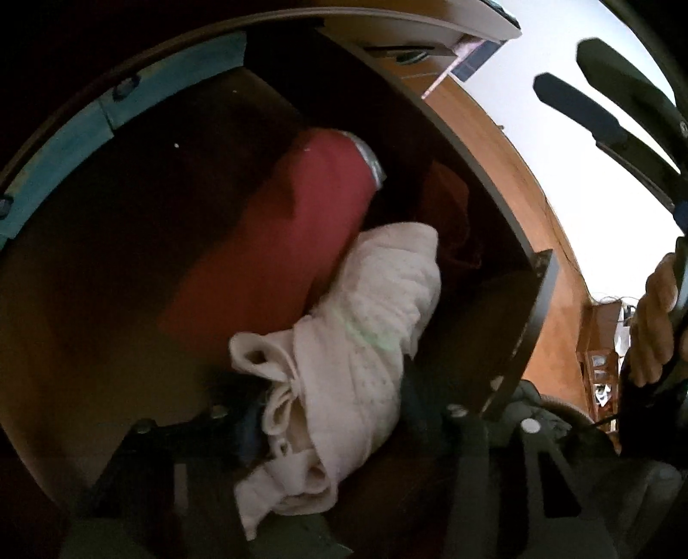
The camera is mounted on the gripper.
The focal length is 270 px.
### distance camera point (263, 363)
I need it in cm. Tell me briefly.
Looking through the camera, point (263, 363) is about 8.3 centimetres away.

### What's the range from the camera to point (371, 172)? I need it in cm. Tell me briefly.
The camera sees point (371, 172) at a depth of 12.6 centimetres.

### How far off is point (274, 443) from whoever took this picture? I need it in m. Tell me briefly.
In this image, the depth of point (274, 443) is roughly 0.073 metres.

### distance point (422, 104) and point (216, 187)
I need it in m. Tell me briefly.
Point (216, 187) lies at a distance from point (422, 104) of about 0.124 metres.

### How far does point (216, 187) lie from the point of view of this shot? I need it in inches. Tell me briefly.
Point (216, 187) sits 5.4 inches from the camera.

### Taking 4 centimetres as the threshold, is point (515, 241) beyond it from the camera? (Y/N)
Y

